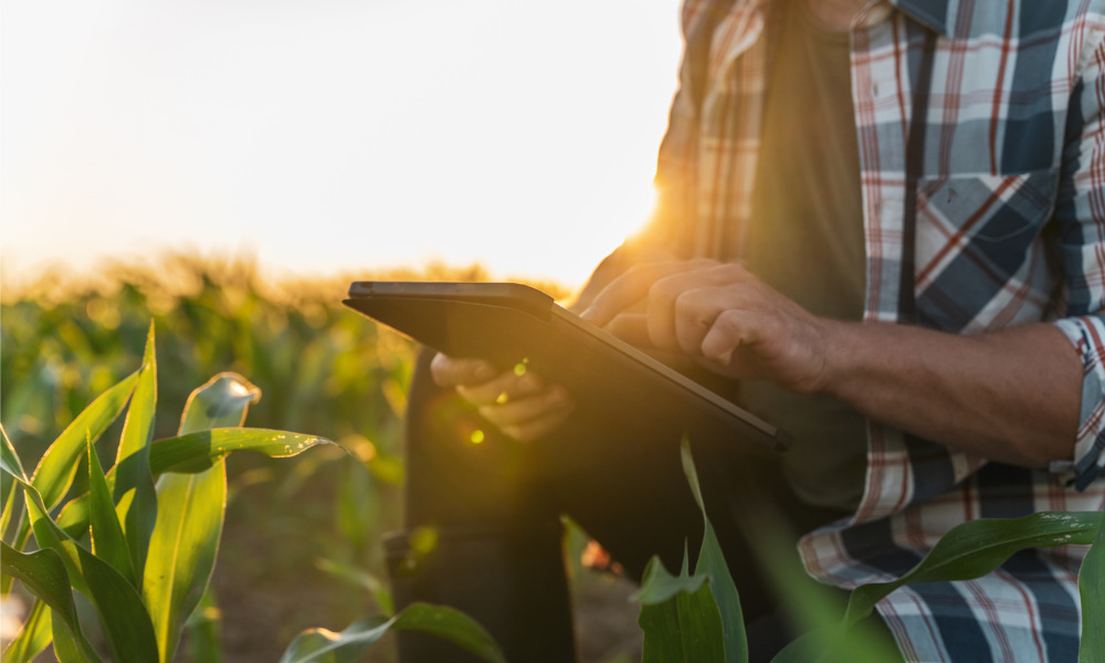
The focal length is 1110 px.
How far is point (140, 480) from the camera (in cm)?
58.8
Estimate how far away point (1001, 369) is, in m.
0.678
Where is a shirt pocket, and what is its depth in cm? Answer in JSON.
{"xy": [984, 250], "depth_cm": 75.4}
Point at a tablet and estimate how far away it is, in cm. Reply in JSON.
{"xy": [561, 357], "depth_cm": 64.8}
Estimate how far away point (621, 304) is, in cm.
73.4
